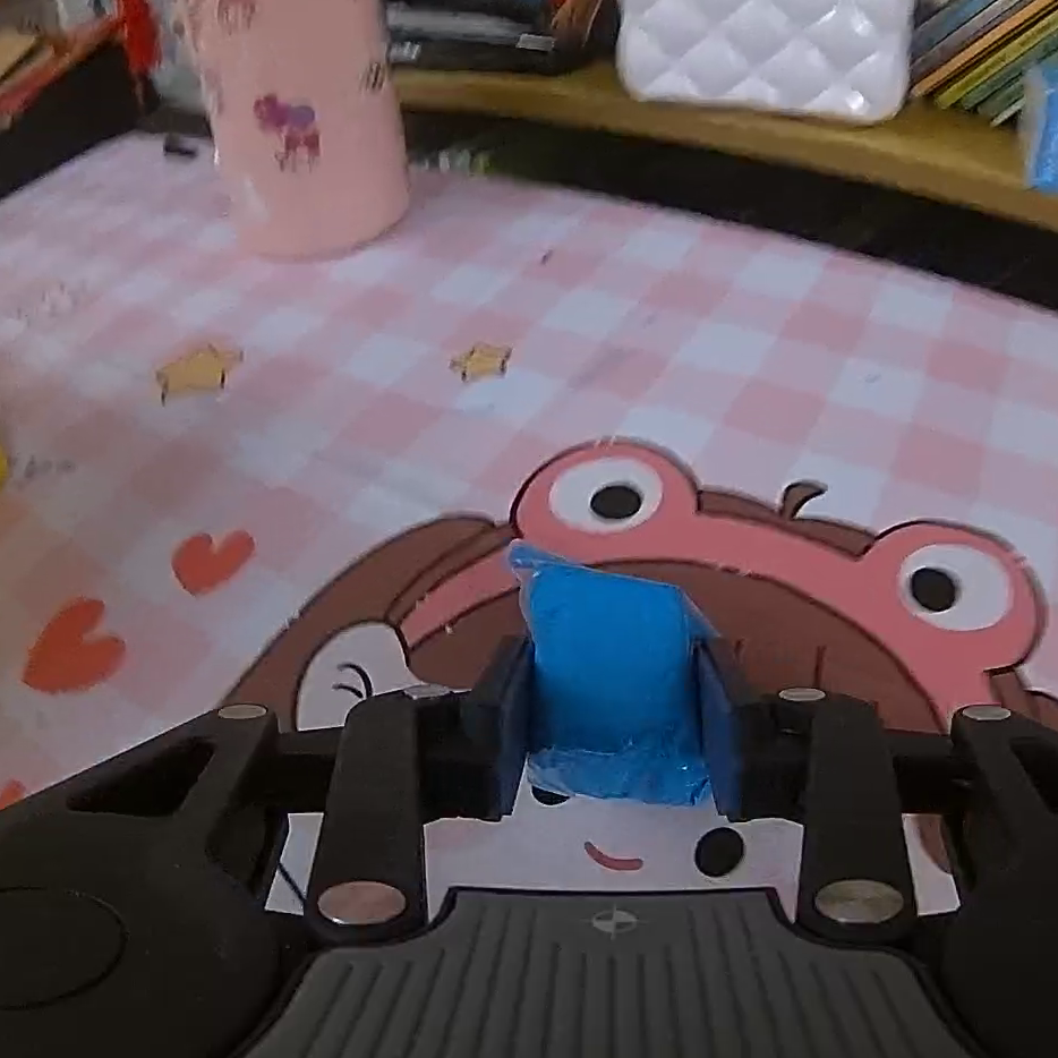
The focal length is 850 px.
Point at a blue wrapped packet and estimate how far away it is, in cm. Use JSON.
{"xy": [611, 655], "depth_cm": 12.9}
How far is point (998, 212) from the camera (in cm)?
30.0
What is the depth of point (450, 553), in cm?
21.8
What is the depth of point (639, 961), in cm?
5.1
